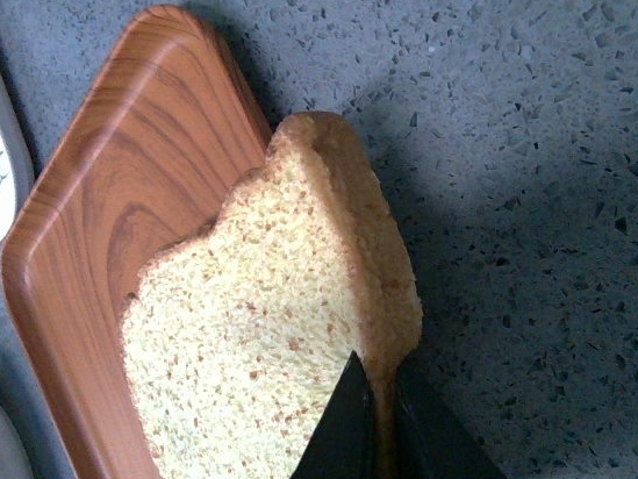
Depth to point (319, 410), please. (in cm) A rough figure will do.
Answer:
10 centimetres
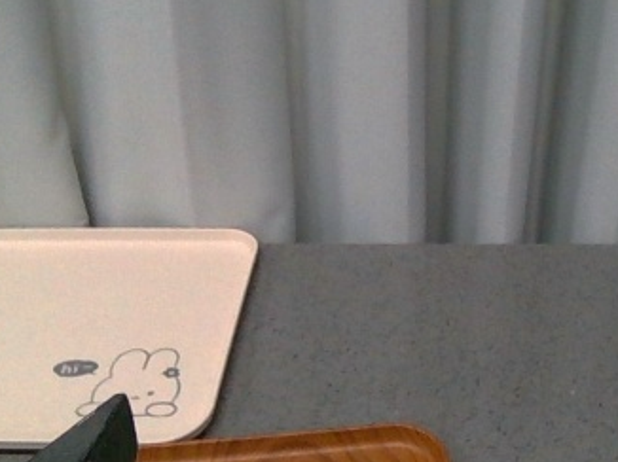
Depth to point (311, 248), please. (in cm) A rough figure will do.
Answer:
71 centimetres
